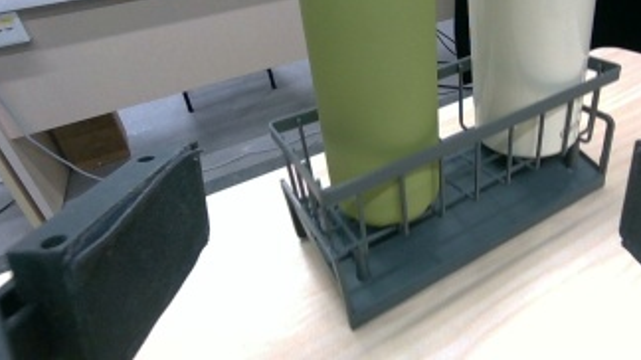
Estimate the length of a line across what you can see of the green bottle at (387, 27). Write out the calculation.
Actual size ≈ 6.3 cm
Edges: (307, 35), (435, 23)
Apparent size = √((435 - 307)² + (35 - 23)²) = 129 px
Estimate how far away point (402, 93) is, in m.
0.21
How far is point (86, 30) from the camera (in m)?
1.23
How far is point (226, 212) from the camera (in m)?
0.37
